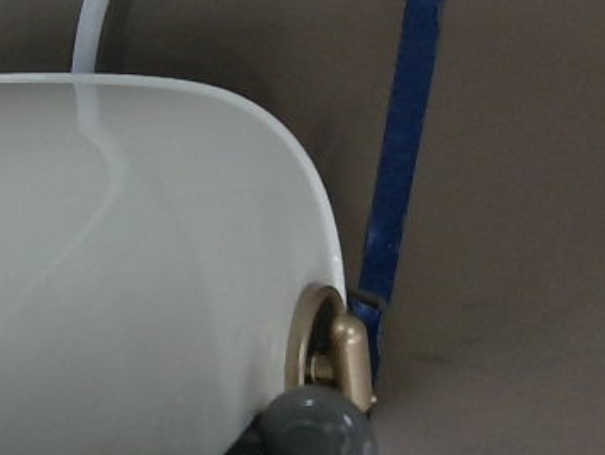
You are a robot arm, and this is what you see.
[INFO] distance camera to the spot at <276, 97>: 22 cm
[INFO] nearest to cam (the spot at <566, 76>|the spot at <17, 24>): the spot at <566, 76>
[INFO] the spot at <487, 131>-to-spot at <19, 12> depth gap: 4 cm
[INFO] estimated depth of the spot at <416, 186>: 22 cm
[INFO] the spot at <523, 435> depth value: 22 cm
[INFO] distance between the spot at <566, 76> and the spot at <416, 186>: 5 cm
